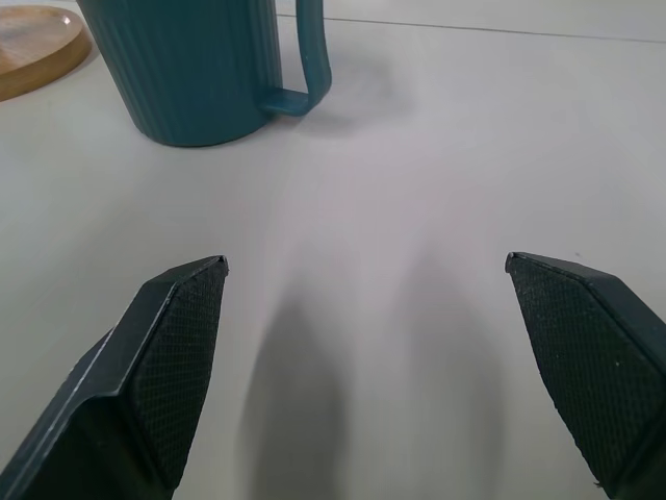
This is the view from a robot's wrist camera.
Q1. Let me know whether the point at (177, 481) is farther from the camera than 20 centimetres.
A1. No.

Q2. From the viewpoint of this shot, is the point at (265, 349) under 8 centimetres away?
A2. No.

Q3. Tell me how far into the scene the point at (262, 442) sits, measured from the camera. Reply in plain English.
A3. The point at (262, 442) appears at a camera distance of 10.5 centimetres.

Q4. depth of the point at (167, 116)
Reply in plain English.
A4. Along the camera's viewing axis, the point at (167, 116) is 18.0 centimetres out.

